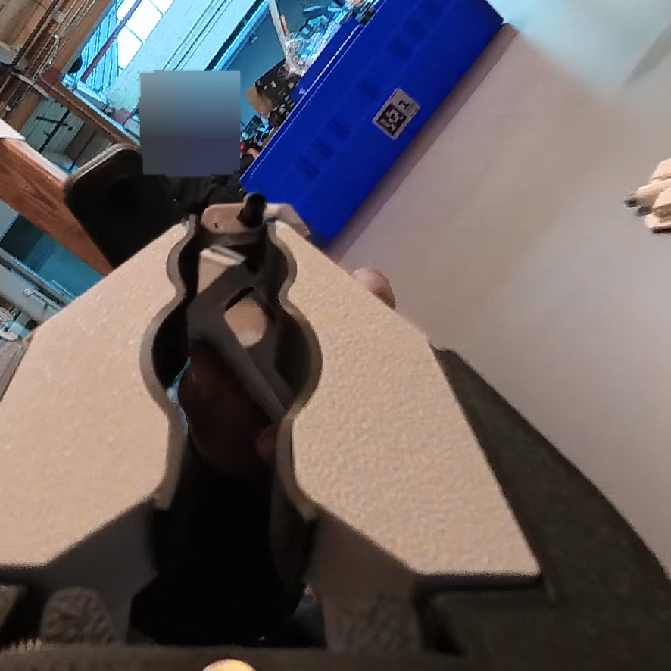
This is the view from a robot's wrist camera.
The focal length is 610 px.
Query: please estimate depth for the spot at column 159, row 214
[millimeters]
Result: 285
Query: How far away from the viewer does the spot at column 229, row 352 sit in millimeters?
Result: 190
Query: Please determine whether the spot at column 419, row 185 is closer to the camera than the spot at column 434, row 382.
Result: No
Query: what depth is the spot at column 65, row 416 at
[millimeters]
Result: 78
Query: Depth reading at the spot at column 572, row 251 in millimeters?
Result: 251
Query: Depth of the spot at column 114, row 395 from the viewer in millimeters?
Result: 82
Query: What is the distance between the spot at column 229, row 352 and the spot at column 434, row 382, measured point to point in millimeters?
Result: 109
